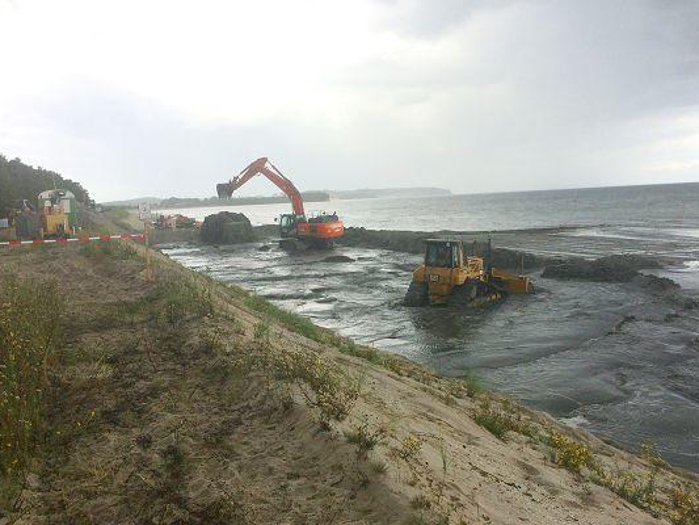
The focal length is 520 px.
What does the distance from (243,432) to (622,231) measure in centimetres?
5452

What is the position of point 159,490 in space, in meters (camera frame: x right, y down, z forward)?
(-1.53, 1.83, 4.19)

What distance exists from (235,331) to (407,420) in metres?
3.20

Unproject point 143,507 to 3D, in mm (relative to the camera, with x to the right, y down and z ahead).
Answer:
(-1572, 1870, 3985)

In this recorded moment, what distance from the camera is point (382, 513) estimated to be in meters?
3.76

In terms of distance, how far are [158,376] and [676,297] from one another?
21.6 m

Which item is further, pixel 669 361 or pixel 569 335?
pixel 569 335

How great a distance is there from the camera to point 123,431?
16.7 ft

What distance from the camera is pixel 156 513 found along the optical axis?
3.92 metres

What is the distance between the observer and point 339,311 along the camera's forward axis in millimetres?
19830

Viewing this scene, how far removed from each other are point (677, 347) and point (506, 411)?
8.99 meters

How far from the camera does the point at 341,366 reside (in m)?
8.22

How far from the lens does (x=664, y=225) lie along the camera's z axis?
2231 inches

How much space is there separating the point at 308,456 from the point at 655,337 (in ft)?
47.9

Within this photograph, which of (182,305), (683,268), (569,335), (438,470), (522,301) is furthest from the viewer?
(683,268)

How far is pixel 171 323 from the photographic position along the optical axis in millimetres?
8417

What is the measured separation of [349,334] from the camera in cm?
1632

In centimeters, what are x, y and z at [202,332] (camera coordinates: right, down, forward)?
(-216, 103, 764)

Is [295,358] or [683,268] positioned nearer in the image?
[295,358]

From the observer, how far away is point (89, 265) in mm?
15027

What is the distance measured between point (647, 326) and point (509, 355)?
6.32 metres

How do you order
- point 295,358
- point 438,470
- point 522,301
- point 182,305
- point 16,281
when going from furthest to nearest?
1. point 522,301
2. point 16,281
3. point 182,305
4. point 295,358
5. point 438,470

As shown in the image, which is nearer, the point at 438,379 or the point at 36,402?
the point at 36,402
